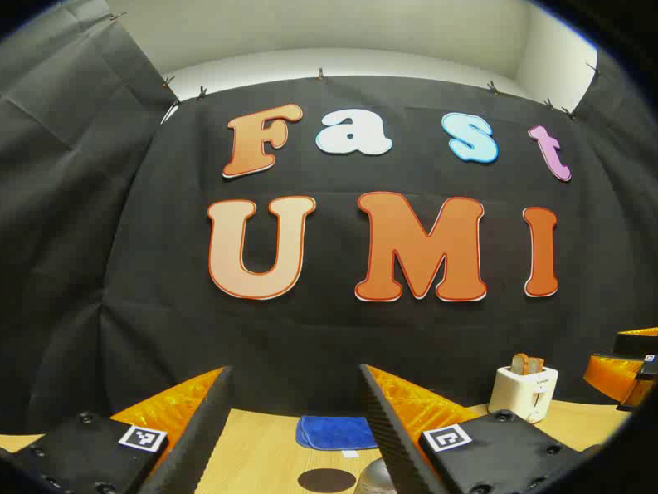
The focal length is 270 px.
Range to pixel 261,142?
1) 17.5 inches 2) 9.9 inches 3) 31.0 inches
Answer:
3
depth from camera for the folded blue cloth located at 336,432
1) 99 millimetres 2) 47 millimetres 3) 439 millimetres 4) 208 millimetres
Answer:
3
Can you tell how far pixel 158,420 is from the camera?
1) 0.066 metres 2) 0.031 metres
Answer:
1
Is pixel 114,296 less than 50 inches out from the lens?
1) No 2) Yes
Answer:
2
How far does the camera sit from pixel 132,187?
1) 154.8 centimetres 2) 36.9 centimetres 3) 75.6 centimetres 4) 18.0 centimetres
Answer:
3
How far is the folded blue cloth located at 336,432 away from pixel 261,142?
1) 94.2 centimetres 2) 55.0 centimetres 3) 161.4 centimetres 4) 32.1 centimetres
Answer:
1
